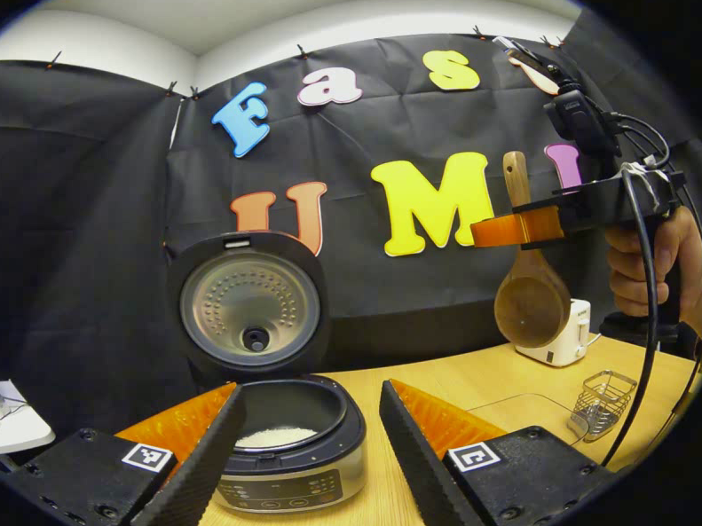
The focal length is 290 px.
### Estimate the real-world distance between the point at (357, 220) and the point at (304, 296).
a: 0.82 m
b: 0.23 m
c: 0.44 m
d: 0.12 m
c

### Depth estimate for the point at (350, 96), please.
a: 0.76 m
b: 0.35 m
a

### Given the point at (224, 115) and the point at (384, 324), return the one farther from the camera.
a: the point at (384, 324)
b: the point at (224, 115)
b

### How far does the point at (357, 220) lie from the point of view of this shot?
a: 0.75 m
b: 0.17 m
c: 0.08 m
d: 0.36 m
a

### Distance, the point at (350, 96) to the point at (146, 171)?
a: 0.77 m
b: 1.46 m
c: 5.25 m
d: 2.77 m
a

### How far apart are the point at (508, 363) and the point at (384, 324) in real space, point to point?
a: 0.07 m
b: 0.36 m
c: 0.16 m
b

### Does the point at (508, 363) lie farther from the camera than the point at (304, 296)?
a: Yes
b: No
a

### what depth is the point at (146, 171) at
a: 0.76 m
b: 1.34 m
a

